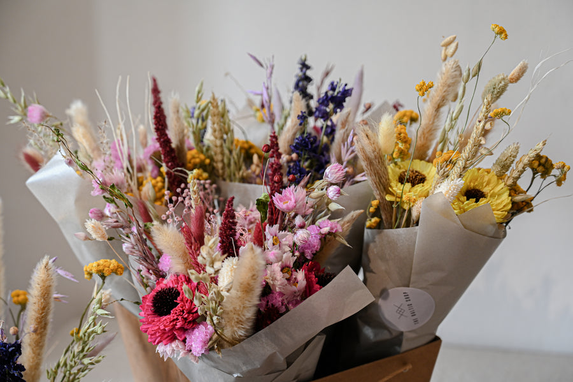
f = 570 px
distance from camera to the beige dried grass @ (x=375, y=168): 54.9 centimeters
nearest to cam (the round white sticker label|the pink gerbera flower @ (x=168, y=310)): the pink gerbera flower
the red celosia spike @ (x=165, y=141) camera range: 61.4 centimeters
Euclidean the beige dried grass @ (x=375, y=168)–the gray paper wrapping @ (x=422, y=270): 10.7 centimeters
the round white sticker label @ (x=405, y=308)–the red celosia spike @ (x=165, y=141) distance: 30.3 centimeters
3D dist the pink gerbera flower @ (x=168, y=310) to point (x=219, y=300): 5.4 centimeters
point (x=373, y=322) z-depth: 58.9 centimeters
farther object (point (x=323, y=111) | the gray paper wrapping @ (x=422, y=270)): point (x=323, y=111)
